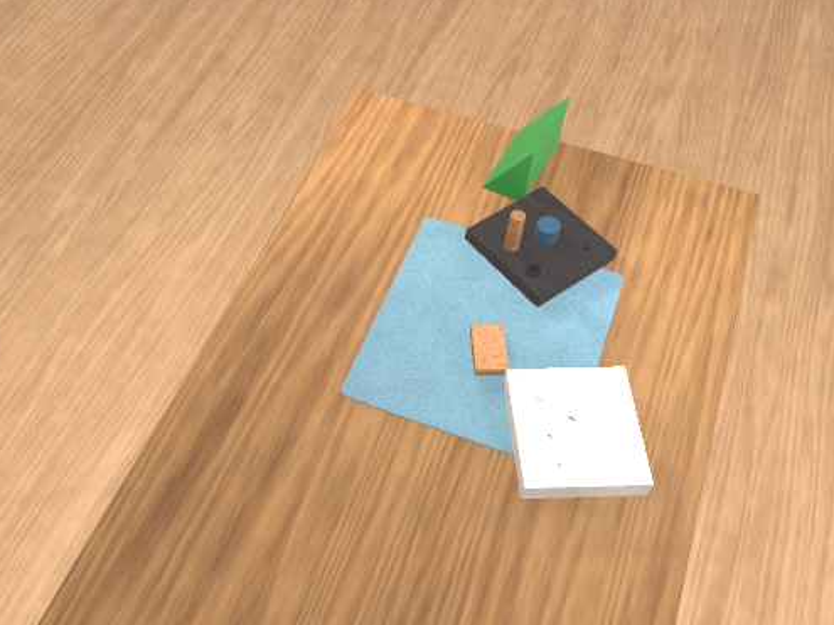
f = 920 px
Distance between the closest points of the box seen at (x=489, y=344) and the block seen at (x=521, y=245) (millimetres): 64
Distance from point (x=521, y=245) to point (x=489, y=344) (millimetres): 172
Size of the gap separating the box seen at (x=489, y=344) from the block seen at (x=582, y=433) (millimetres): 8
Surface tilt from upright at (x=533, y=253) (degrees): 90
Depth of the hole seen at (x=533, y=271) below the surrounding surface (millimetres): 13
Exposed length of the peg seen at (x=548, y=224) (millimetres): 23
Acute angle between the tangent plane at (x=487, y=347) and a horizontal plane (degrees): 0
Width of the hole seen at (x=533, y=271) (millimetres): 24
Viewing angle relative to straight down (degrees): 37
